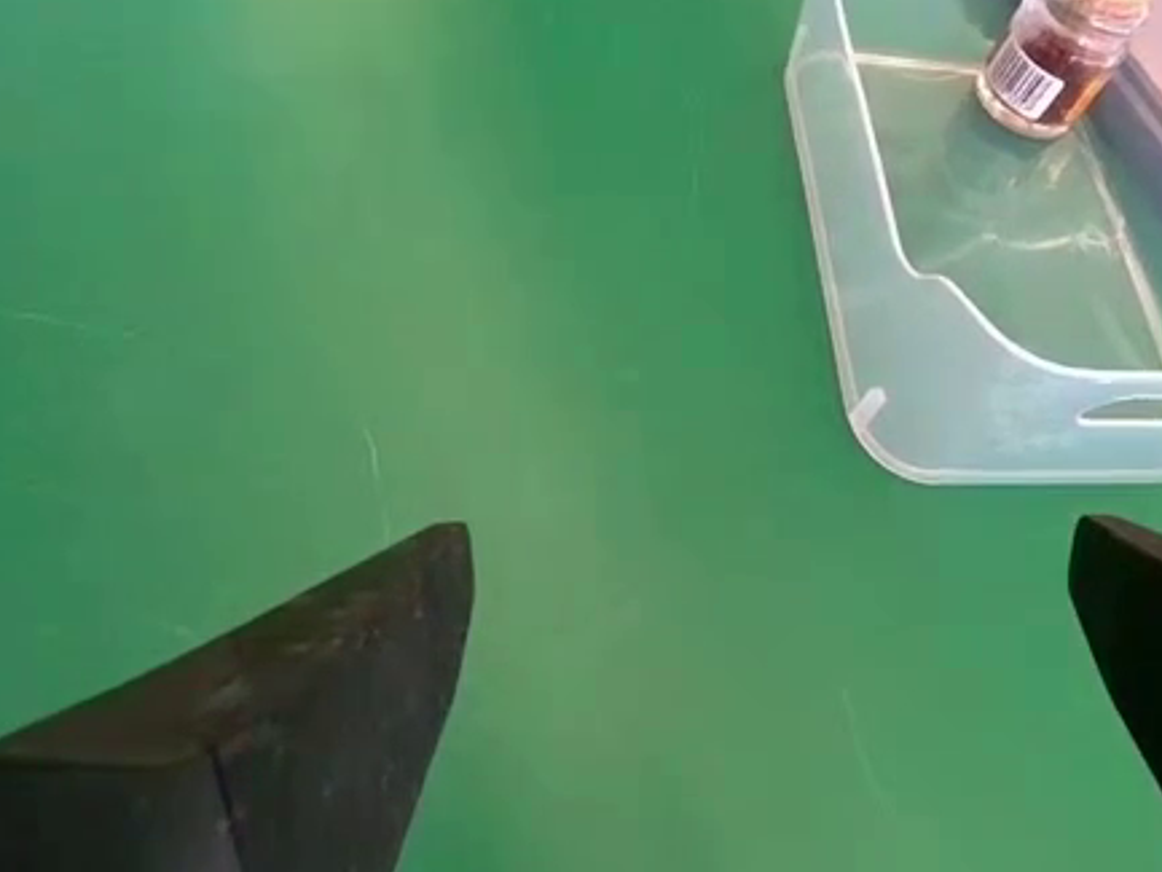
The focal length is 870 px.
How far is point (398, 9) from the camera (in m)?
0.295
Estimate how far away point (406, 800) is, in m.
0.088
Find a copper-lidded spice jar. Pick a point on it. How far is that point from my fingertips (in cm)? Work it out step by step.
Where the fingertips would meet: at (764, 567), depth: about 10.9 cm
Copper-lidded spice jar: at (1053, 60), depth: about 29.9 cm
Forward = object depth - fingertip depth = 29.9 - 10.9 = 19.0 cm
Right of the fingertips: about 11.9 cm
Down from the fingertips: about -14.3 cm
Total distance = sqrt(forward^2 + right^2 + down^2) = sqrt(19.0^2 + 11.9^2 + (-14.3)^2) = 26.6 cm
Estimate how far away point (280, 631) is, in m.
0.073
